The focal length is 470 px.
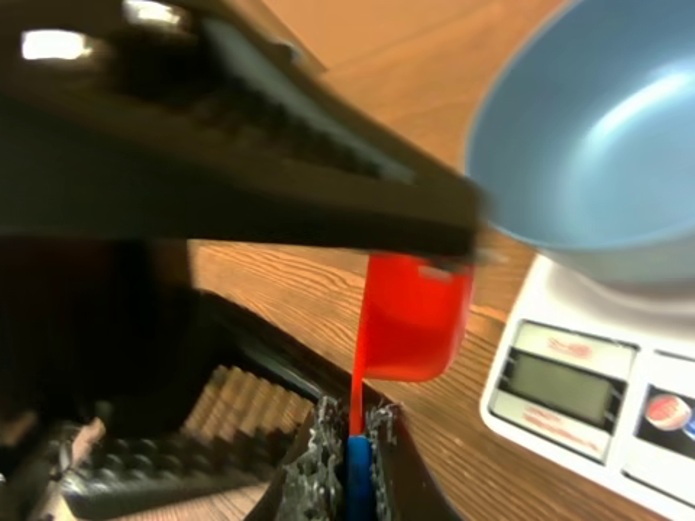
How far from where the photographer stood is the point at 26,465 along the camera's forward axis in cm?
11.3

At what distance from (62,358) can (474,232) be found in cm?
8.7

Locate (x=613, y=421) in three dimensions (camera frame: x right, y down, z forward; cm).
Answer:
(11.7, 7.1, 20.1)

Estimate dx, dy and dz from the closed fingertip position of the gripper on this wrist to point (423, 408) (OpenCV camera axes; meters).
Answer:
(0.046, 0.062, 0.210)

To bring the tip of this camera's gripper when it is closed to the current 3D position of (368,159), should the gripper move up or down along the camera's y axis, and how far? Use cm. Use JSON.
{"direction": "up", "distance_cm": 5.1}

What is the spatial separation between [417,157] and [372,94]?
2.060 ft

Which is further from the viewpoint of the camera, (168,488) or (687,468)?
(687,468)

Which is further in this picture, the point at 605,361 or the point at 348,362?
the point at 348,362

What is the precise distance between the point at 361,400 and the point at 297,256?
18.50 inches

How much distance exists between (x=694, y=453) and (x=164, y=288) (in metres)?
0.201

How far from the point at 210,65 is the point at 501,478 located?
241 millimetres

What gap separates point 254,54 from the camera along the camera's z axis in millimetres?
85

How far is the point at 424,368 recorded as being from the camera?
0.363ft

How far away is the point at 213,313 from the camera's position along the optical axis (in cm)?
14.3

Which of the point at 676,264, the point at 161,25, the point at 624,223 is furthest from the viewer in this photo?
the point at 624,223

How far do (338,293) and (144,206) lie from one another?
15.61 inches

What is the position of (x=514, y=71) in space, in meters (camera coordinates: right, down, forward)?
(0.092, -0.104, 0.253)

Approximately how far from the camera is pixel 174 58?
0.273 ft

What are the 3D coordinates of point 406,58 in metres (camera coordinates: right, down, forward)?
(0.082, -0.282, 0.649)

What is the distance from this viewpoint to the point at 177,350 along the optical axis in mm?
132

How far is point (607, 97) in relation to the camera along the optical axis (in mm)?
257

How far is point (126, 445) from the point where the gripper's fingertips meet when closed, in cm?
5.8

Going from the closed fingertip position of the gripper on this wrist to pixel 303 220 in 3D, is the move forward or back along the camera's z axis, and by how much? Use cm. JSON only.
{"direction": "back", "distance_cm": 3.3}

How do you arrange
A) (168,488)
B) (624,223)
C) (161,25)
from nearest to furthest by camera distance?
(161,25) → (168,488) → (624,223)

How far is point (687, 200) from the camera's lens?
21.4 centimetres

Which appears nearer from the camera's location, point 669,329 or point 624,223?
point 669,329

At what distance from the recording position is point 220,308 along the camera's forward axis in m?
0.145
